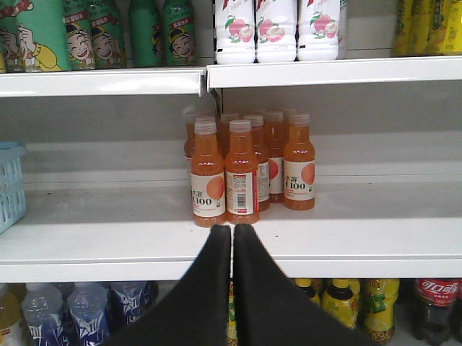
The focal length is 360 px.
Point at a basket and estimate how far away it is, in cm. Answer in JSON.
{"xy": [11, 184], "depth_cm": 69.4}
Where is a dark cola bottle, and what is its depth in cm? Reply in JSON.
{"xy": [435, 293], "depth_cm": 71.8}
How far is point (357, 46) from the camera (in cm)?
78.8
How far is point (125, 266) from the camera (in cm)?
57.4
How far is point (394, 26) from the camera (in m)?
0.774
